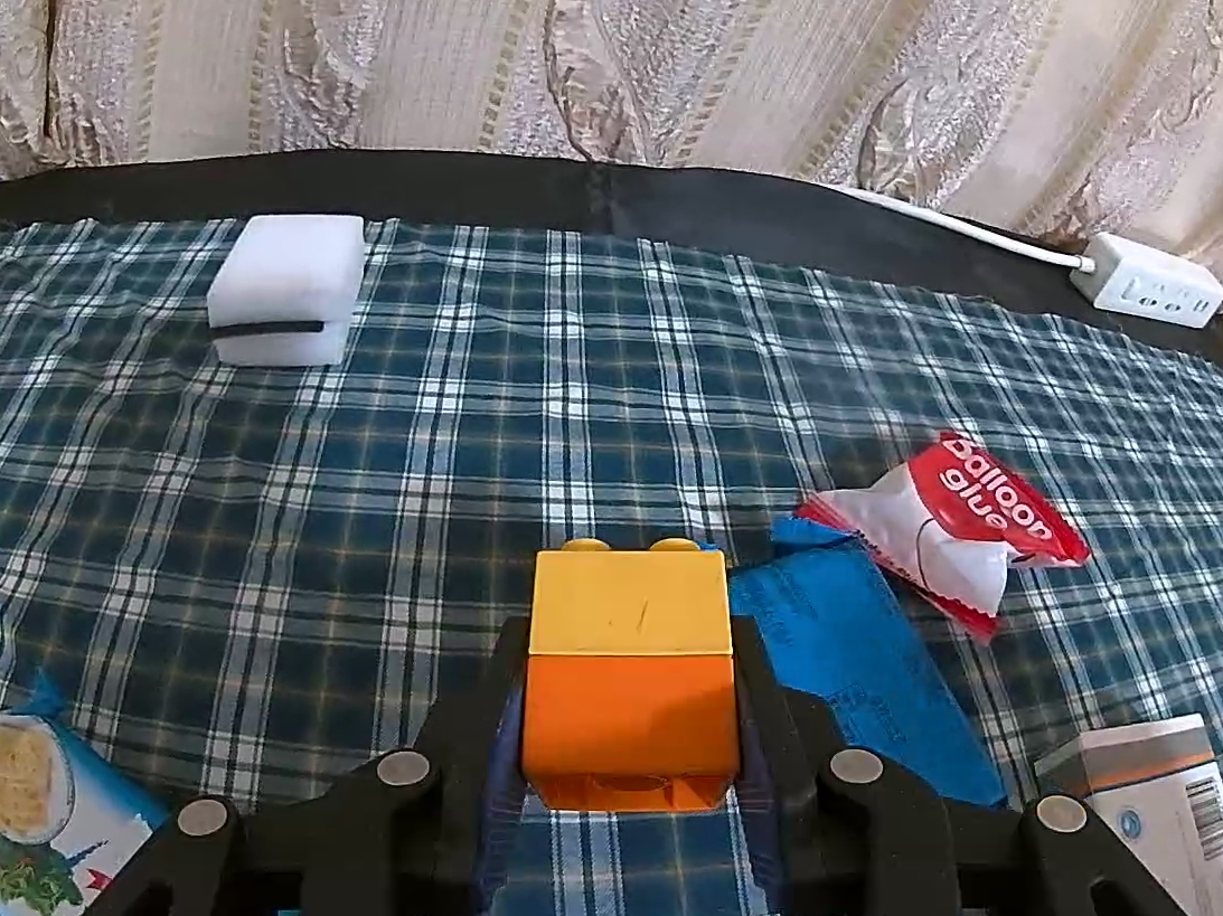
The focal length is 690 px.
<question>Width across the yellow-and-orange toy brick, please. Measure in millimeters. Tell me briefly.</question>
<answer>31 mm wide.</answer>
